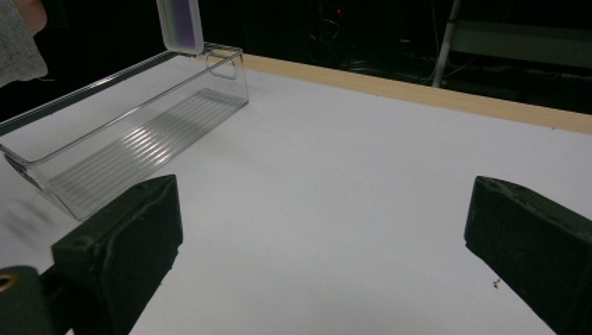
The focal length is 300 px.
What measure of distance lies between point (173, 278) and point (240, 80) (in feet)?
0.86

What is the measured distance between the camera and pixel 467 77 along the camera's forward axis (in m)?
1.71

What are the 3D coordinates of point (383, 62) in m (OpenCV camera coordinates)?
(0.504, -0.603, 1.739)

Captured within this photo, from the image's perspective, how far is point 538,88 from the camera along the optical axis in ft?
5.21

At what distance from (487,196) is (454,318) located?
152mm

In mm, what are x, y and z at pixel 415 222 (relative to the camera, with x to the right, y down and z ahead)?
(100, 46, 252)

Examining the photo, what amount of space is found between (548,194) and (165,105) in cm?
37.0

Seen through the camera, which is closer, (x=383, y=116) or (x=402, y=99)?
(x=383, y=116)

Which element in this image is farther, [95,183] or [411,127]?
[411,127]

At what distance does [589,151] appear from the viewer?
11.86 inches

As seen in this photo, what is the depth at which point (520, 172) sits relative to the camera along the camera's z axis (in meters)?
0.28

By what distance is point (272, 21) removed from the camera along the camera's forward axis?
158.2cm

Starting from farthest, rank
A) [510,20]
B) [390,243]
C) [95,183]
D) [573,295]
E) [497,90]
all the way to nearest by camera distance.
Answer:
[497,90] > [510,20] > [95,183] > [390,243] > [573,295]

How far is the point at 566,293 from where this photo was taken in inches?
2.47

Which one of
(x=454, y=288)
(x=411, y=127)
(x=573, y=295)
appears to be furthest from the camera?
(x=411, y=127)

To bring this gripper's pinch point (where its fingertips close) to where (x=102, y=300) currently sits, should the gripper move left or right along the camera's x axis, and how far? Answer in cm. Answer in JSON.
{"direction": "left", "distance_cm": 4.4}

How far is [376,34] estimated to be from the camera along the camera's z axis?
1675 mm

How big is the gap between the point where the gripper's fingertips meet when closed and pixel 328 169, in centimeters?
19.8

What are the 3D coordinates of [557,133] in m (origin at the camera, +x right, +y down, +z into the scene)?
(0.285, -0.037, 0.327)

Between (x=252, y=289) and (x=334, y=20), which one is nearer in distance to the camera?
(x=252, y=289)

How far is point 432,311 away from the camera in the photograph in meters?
0.20

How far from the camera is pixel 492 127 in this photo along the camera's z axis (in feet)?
1.12

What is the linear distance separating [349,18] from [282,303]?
186.0 cm

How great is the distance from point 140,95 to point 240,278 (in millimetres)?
366

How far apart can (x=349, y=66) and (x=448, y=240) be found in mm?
1841

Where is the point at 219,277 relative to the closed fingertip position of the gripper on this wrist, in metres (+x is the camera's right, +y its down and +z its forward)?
(-0.065, 0.076, 0.115)

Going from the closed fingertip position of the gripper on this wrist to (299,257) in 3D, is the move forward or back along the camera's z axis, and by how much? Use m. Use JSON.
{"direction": "forward", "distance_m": 0.122}
